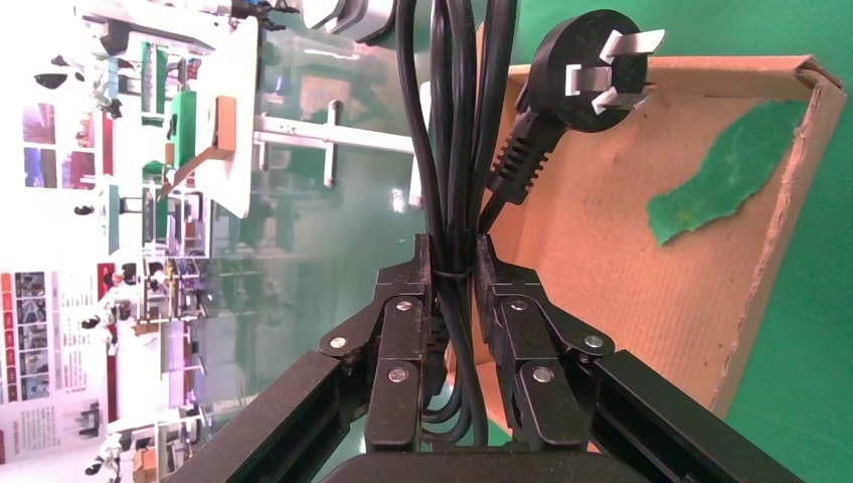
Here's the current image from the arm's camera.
the green scrap_width ... 0.034 meters
the green scrap distance to camera ... 0.239 meters
